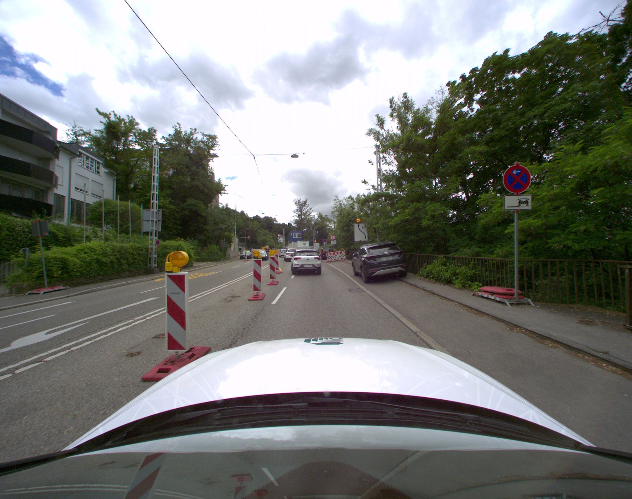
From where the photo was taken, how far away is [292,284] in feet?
33.9

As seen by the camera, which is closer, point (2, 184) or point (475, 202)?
point (475, 202)

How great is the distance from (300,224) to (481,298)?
57.8 metres

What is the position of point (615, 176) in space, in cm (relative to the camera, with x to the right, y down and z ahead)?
(686, -165, 550)

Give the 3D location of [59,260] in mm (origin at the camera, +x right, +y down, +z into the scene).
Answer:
(-11743, 571, 10645)

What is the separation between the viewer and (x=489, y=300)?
5567mm

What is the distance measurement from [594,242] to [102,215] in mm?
27617

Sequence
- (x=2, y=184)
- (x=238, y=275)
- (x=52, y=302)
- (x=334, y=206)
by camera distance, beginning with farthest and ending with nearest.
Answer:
(x=334, y=206), (x=2, y=184), (x=238, y=275), (x=52, y=302)

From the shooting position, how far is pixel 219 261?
31701mm

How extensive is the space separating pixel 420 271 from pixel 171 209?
32456 mm

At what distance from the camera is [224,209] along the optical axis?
3777cm

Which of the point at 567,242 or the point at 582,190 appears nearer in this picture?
the point at 567,242

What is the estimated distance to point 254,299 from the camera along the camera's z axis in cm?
734

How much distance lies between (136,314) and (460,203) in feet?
55.9

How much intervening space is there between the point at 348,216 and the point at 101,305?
2473 cm

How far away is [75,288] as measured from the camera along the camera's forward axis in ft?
35.4

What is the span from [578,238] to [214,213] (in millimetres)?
35414

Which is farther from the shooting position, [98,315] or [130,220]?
[130,220]

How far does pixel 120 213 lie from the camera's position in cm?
2233

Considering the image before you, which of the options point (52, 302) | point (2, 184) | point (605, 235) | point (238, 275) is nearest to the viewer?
point (605, 235)

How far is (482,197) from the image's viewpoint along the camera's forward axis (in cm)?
733

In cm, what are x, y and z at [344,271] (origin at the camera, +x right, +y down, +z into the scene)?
(158, 152, 1557)

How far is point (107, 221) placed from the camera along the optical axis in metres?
21.8
